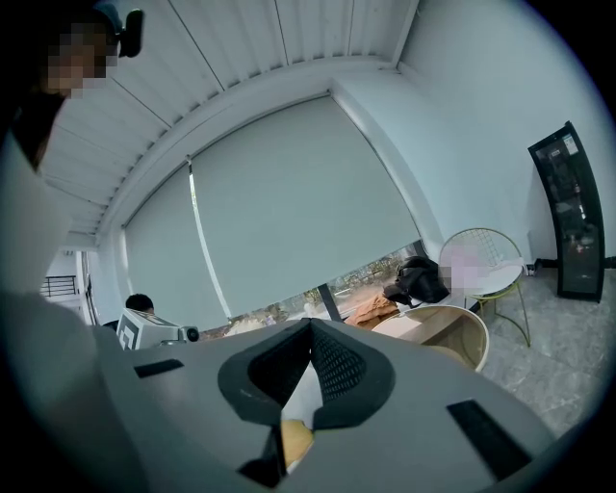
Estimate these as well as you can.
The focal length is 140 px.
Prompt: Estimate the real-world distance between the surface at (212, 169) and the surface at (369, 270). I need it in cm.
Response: Straight-line distance, the surface at (212, 169) to the surface at (369, 270): 190.0 centimeters.

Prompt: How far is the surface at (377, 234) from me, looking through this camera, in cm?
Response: The camera is separated from the surface at (377, 234) by 106.7 centimeters.

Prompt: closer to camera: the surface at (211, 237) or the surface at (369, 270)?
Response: Of the surface at (211, 237) and the surface at (369, 270), nearest the camera position is the surface at (211, 237).

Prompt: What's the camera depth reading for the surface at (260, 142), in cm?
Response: Relative to the camera, the surface at (260, 142) sits at a depth of 121.1 centimeters.

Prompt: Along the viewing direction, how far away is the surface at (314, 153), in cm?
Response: The camera is separated from the surface at (314, 153) by 115.9 centimeters.

